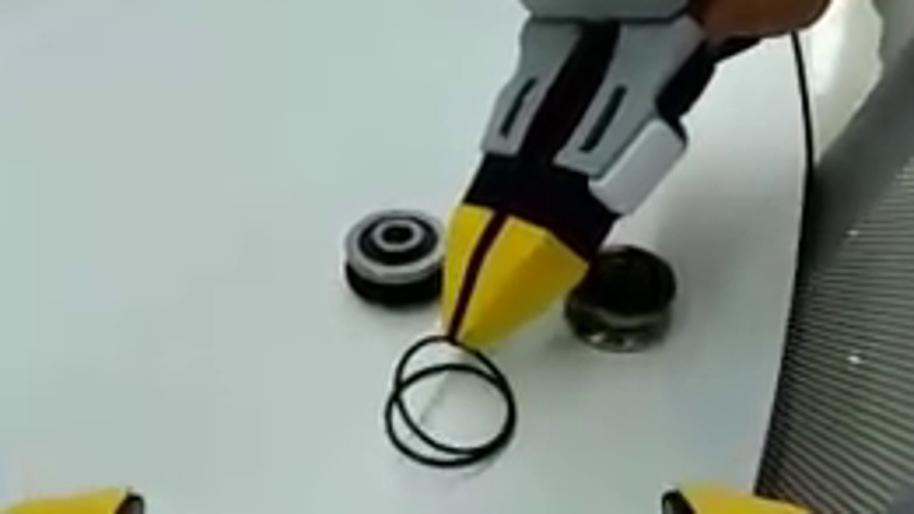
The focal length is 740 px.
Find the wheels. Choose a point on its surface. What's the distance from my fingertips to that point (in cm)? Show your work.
Where the fingertips would meet: at (454, 512), depth: about 11.6 cm
Wheels: at (397, 253), depth: about 28.4 cm
Forward = object depth - fingertip depth = 28.4 - 11.6 = 16.8 cm
Right of the fingertips: about -1.8 cm
Down from the fingertips: about -2.5 cm
Straight-line distance = sqrt(forward^2 + right^2 + down^2) = sqrt(16.8^2 + (-1.8)^2 + (-2.5)^2) = 17.1 cm
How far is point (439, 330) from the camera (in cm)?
27.5
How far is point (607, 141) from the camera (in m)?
0.236
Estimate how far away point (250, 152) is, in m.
0.388
